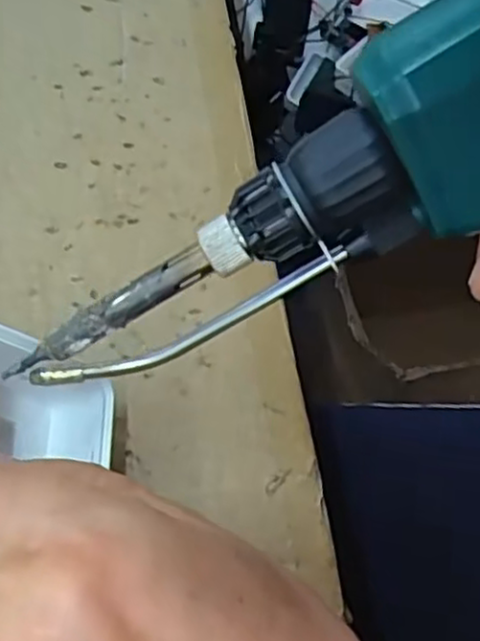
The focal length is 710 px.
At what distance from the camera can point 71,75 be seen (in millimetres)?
288

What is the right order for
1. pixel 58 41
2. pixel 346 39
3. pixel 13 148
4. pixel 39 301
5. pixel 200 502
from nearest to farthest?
pixel 200 502 → pixel 39 301 → pixel 13 148 → pixel 58 41 → pixel 346 39

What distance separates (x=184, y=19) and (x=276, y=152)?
36.1cm

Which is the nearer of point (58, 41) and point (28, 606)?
point (28, 606)

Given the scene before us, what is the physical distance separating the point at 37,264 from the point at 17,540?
0.468 ft

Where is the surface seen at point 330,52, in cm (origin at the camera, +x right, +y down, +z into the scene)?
(7.9, -23.6, 62.1)

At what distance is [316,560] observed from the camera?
7.65 inches

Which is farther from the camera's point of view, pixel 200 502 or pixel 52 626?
pixel 200 502

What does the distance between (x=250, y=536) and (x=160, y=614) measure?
0.293ft

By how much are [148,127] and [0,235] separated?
71 millimetres

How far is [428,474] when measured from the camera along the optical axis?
1.317ft

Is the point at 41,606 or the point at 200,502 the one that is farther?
the point at 200,502

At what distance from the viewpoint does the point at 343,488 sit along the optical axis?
16.22 inches

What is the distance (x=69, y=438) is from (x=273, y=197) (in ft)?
0.312

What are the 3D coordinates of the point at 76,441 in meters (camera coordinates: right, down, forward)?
(-0.046, 0.034, 0.201)

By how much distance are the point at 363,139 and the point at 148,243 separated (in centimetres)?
11.7

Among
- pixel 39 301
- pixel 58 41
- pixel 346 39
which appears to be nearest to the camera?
pixel 39 301

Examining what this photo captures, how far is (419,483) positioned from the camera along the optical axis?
0.404 m

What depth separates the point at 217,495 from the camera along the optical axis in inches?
7.97

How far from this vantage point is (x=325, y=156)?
14.9 centimetres

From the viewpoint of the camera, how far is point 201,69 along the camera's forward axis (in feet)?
0.959

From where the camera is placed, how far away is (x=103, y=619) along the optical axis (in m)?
0.105

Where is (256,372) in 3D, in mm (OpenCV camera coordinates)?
(5, 16, 221)
